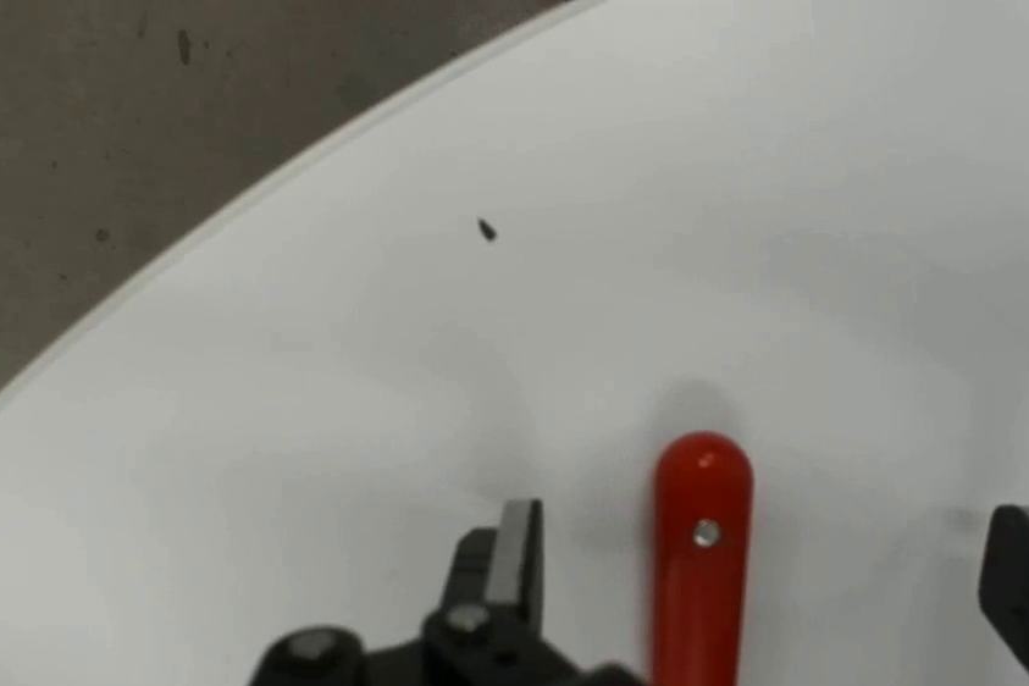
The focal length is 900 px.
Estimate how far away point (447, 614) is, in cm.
12.0
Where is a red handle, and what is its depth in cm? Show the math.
Location: (701, 587)
Edges: (650, 587), (744, 589)
Size in the image = √((744 - 650)² + (589 - 587)²) = 94 px
Actual size ≈ 1.7 cm
Distance from the camera = focal length · actual size / size in the image = 900 · 1.7 / 94 = 16.3 cm
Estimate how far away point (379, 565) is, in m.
0.171
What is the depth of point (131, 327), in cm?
16.2
